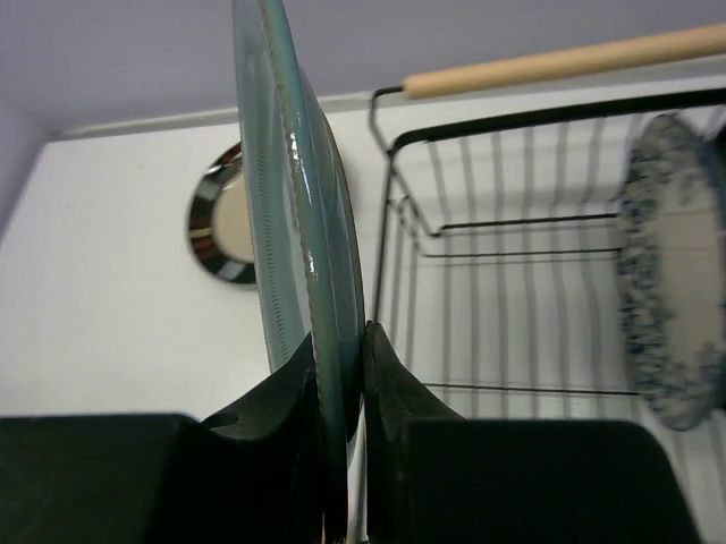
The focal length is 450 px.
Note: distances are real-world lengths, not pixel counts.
How distant is pixel x=410, y=78 from pixel x=547, y=171?
~0.235 meters

depth of pixel x=68, y=17 relative to pixel x=574, y=118, how much more
~0.224 meters

How far away from the viewer does pixel x=430, y=39 sit?
~0.537 meters

Estimate the distance between the camera and pixel x=547, y=171.
~0.497 meters

Give me the depth of pixel x=410, y=78.
~0.337 meters

